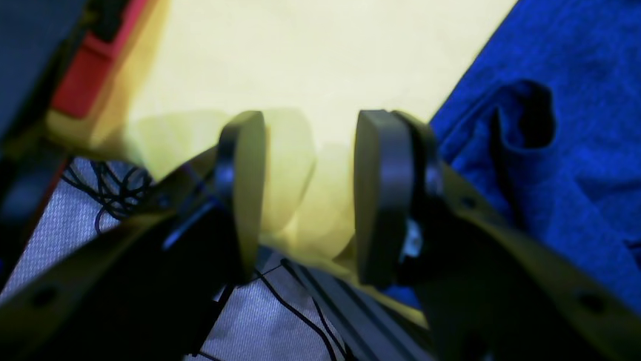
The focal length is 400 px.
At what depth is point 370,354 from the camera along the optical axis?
0.435 m

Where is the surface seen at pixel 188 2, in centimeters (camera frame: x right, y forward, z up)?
(-3.8, 11.6, 5.2)

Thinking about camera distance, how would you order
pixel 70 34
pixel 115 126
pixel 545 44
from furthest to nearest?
pixel 545 44 > pixel 115 126 > pixel 70 34

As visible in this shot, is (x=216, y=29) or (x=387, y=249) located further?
(x=216, y=29)

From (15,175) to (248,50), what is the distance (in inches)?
2.84

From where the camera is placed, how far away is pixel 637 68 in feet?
0.586

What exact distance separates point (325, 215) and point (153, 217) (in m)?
0.079

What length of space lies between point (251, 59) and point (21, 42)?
64mm

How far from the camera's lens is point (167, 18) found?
0.374ft

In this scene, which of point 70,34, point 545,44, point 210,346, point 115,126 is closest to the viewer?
point 70,34

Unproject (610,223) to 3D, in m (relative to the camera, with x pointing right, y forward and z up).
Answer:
(0.145, 0.199, -0.021)

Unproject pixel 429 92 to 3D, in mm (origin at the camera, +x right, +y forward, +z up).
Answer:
(41, 149, 33)

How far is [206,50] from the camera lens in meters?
0.120

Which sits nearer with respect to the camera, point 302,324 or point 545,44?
point 545,44

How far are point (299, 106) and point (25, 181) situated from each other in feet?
0.263

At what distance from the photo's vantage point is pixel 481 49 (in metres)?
0.153

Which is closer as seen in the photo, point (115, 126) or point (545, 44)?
point (115, 126)

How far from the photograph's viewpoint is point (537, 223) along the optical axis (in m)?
0.159

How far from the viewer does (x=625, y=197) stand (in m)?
0.197

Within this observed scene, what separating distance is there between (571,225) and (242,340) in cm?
99.5

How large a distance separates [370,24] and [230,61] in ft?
0.166

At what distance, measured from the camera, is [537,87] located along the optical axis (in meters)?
0.152

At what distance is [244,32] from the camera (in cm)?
12.4
